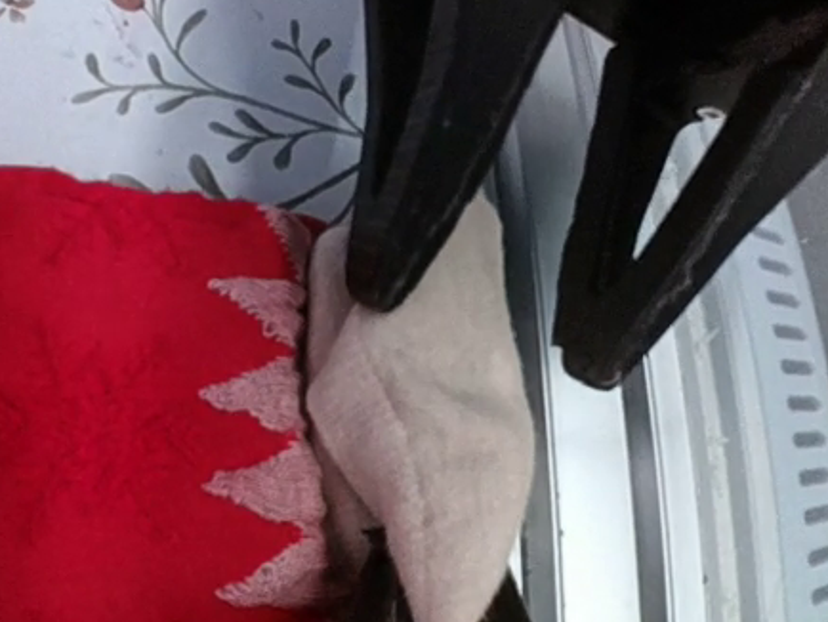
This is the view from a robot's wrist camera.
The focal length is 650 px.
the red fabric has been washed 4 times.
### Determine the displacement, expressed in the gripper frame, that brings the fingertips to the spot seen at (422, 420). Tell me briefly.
Looks like 2 mm left, 30 mm up and 2 mm forward.

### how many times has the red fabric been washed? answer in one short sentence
the red fabric has been washed 4 times.

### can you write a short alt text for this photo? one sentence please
a black robot gripper reaches over red and cream fabric beside a metal rail.

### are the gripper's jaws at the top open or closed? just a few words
they're open

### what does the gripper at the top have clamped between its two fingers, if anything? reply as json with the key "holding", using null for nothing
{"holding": null}

